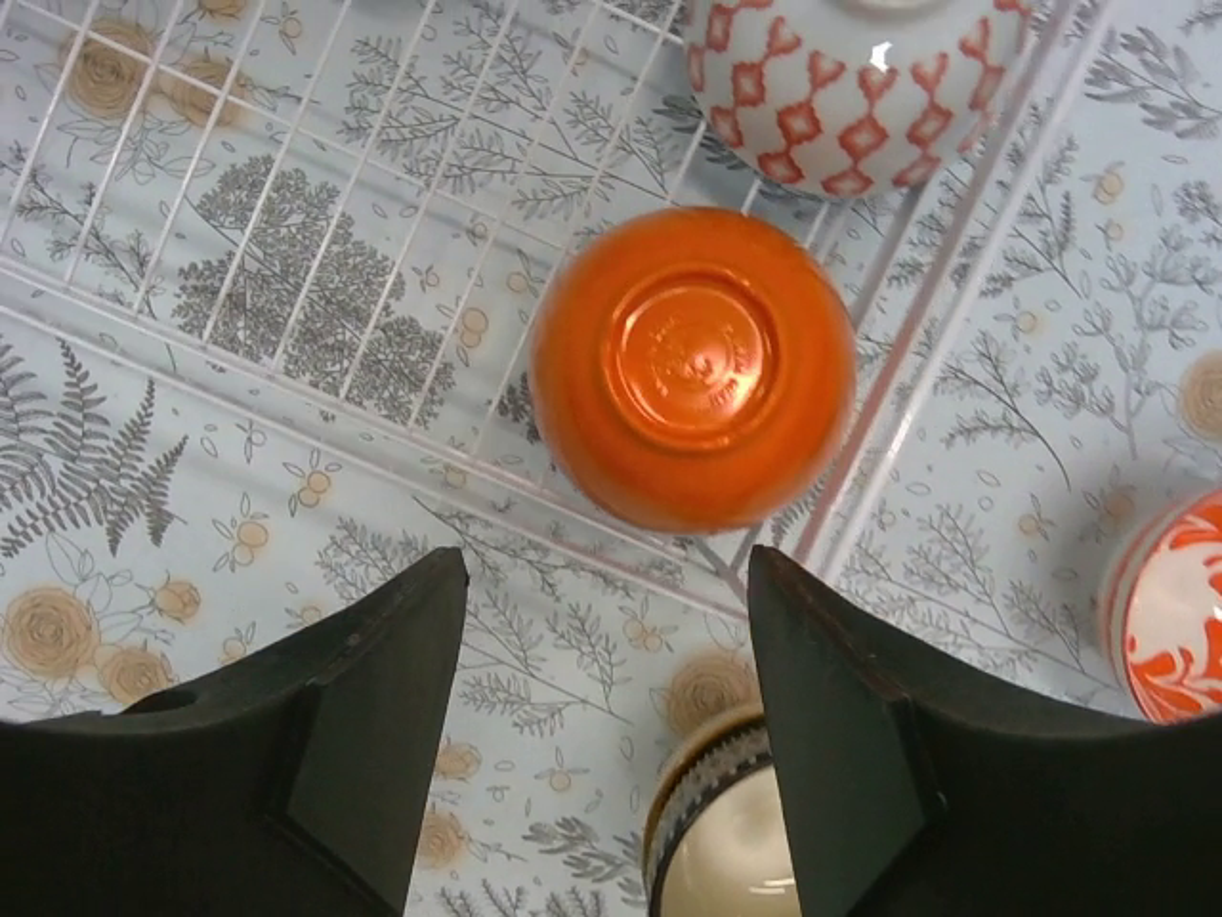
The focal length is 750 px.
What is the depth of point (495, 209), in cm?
31.3
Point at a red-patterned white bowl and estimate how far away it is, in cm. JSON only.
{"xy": [837, 96], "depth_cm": 22.7}
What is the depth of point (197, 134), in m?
0.305
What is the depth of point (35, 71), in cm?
30.1
